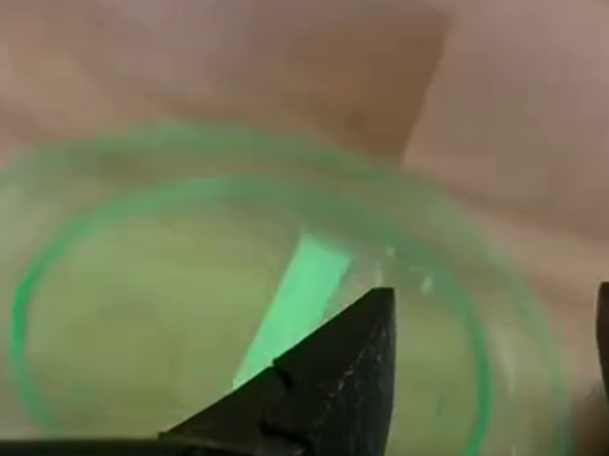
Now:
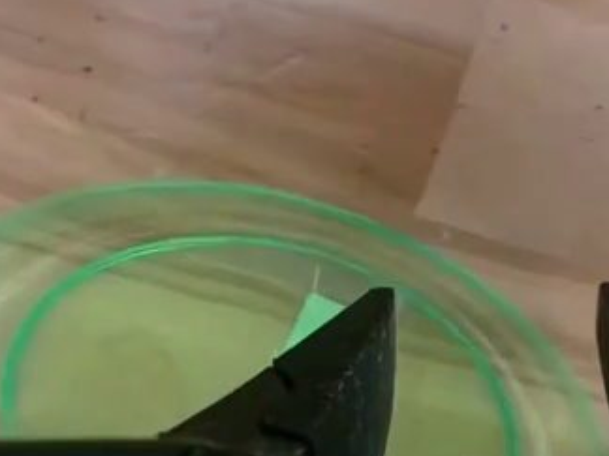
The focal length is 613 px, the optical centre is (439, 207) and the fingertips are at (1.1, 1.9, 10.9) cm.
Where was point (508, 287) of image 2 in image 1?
[487, 232]
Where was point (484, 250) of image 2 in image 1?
[465, 196]
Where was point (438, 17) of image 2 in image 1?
out of view
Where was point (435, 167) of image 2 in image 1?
[420, 118]
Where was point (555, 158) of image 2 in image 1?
[529, 116]
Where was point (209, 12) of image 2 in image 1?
out of view
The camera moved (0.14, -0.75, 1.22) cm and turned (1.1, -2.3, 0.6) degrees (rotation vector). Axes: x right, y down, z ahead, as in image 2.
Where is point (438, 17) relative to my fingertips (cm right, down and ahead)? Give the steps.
Same point in image 1: out of view, so can't triangulate
Estimated depth ≈ 10.4 cm
Right of the camera = (x − centre x) × depth / focal length = (438 − 439) × 10.4 / 613 = 0.0 cm
Down from the camera = (y − centre y) × depth / focal length = (17 − 207) × 10.4 / 613 = -3.2 cm
From the fingertips = (right, down, depth) − fingertips = (0.0, -3.2, 10.4) − (1.1, 1.9, 10.9) = (-1.1, -5.1, -0.5) cm
Between the fingers? no
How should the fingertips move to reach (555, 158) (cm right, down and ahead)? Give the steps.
Same point in image 1: (529, 116)
Lens distortion: small
Corrected for the turn = (529, 116) rotated by (-1.1, 2.3, -0.6) degrees = (553, 126)
Parallax in y = 126 − 158 = -32 px
Pixels from centre = 126 − 207 = -81 px
Depth = (focal length × move down − pixels from centre × move ahead) / parallax = (613 × (-0.75) − (-81) × 1.22) / (-32) = (-459.75 − (-98.82)) / (-32) = -360.93 / (-32) = 11.3 cm
Right of the camera = (x − centre x) × depth / focal length = (555 − 439) × 11.3 / 613 = 2.1 cm
Down from the camera = (y − centre y) × depth / focal length = (158 − 207) × 11.3 / 613 = -0.9 cm
From the fingertips = (right, down, depth) − fingertips = (2.1, -0.9, 11.3) − (1.1, 1.9, 10.9) = (1.0, -2.8, 0.4) cm
Between the fingers? no
